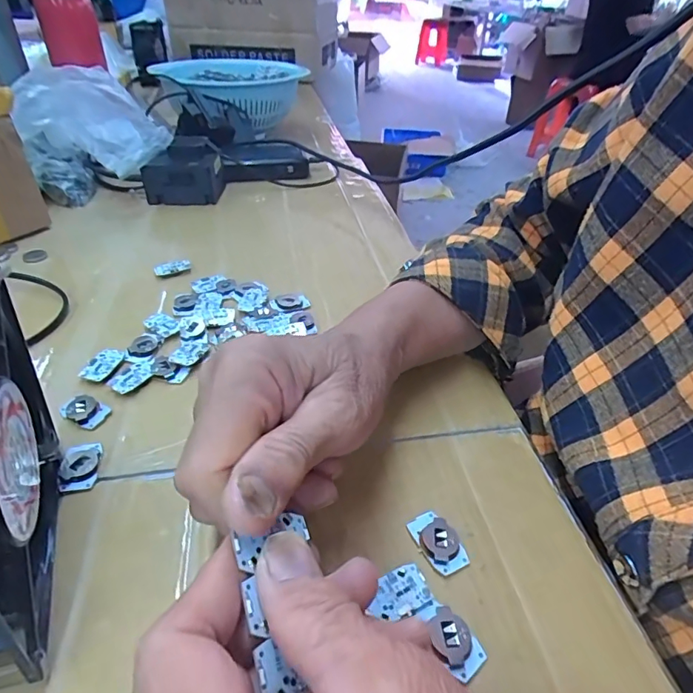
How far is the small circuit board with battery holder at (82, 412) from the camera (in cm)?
28.4
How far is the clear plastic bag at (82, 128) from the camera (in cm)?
52.5
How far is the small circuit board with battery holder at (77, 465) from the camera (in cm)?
25.3
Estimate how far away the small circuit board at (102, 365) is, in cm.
31.2
